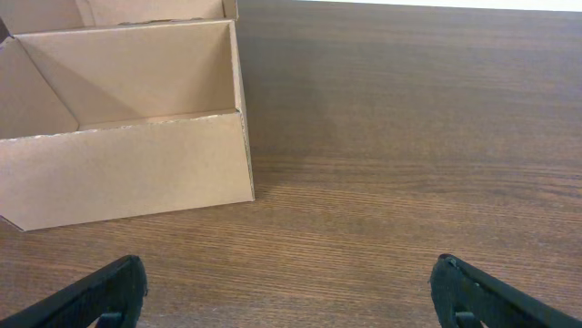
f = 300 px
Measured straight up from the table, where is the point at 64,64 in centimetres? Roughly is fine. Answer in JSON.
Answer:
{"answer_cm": 7}
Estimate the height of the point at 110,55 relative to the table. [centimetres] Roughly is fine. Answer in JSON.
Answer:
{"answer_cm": 8}
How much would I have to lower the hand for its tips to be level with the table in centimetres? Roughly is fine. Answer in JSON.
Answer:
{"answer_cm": 13}
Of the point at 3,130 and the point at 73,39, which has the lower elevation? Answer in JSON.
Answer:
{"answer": "point at 3,130"}
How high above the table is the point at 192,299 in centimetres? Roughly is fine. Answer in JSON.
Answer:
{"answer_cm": 0}
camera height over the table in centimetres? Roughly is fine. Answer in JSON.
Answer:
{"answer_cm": 22}
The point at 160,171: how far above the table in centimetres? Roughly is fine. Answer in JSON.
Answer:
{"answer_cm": 6}
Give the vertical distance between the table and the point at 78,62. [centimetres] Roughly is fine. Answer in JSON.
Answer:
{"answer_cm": 7}
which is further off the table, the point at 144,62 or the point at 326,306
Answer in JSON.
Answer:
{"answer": "point at 144,62"}
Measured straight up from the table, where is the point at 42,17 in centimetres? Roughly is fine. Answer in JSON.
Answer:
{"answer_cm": 8}
